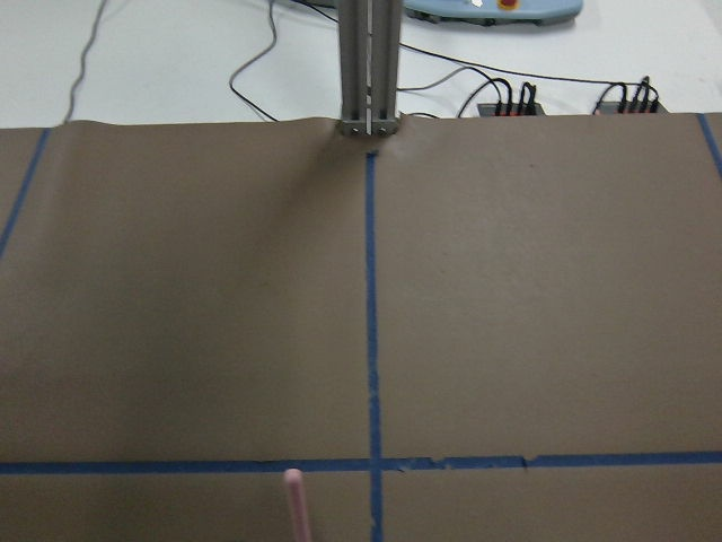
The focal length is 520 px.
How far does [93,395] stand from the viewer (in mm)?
477

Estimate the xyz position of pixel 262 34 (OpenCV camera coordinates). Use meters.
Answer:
(-0.168, -0.394, 0.875)

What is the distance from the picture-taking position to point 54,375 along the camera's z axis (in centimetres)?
48.7

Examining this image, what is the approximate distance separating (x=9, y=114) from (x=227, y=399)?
63.3cm

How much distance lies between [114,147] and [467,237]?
42.9cm

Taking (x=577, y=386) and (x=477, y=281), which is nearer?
(x=577, y=386)

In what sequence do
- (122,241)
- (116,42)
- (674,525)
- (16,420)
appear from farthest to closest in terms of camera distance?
(116,42) → (122,241) → (16,420) → (674,525)

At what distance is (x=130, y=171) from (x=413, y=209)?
0.331m

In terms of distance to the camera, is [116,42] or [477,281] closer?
[477,281]

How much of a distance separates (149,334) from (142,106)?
446mm

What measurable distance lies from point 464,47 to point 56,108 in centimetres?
64.5

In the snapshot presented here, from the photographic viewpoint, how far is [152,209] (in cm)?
57.8

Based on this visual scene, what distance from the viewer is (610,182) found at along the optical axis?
58.5 cm

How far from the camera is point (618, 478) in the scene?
43.6 centimetres

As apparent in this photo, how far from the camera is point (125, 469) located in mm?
446

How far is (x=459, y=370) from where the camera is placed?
0.483m

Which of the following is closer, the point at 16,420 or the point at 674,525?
the point at 674,525

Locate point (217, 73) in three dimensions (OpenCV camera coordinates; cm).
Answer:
(-23.1, -31.1, 83.0)

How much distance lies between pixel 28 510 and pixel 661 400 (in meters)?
0.552

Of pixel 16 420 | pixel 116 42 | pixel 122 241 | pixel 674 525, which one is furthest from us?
pixel 116 42

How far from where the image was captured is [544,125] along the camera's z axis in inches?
24.71

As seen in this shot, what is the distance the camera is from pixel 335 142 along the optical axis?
2.035ft

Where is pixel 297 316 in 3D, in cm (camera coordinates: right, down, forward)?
(-6.4, 4.7, 51.2)
